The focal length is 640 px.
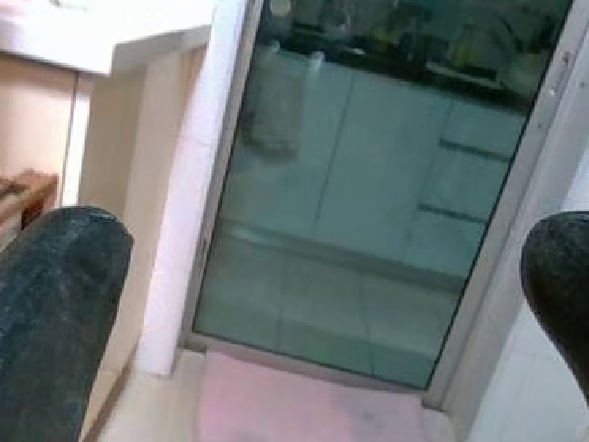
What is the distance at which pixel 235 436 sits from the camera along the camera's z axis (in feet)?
4.068

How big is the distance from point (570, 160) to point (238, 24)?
636mm

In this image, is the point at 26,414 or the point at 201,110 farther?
the point at 201,110

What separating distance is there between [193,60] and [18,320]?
3.547 ft

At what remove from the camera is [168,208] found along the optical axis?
1201 mm

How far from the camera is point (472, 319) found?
1.392 meters

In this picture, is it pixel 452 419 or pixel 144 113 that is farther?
pixel 452 419

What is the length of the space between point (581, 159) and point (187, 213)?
0.711 m

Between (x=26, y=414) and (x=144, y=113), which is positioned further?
(x=144, y=113)

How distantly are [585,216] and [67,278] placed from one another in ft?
0.229

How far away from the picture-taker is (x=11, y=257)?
79 millimetres

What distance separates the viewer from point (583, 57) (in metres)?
1.150

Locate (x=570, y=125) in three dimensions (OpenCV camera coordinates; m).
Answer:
(0.495, -0.172, 1.171)

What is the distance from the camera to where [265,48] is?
3.989 ft

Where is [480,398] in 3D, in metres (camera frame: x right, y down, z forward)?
(0.372, 0.355, 1.334)

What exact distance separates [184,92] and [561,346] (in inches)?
41.69

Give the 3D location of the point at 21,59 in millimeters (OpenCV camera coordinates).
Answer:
(-286, -169, 655)

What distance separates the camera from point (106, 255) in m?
0.089

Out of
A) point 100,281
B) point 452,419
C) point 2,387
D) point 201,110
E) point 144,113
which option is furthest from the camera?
point 452,419

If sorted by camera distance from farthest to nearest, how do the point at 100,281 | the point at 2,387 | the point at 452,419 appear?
the point at 452,419 > the point at 100,281 > the point at 2,387

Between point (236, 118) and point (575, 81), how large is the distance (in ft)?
2.038

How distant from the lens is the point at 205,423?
4.102 feet

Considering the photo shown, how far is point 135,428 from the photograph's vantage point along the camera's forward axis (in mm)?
1202
